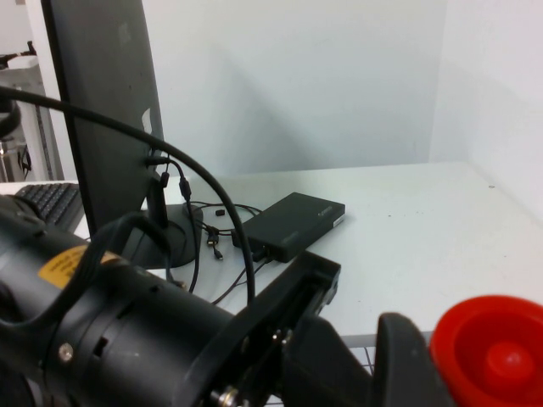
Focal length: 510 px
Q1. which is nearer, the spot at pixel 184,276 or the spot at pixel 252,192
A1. spot at pixel 184,276

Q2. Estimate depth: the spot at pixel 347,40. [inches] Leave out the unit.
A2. 45.5

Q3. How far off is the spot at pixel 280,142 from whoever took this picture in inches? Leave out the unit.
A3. 49.9

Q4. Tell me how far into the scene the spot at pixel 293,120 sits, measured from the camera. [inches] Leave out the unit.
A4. 48.8

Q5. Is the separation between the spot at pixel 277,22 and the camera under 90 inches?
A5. yes

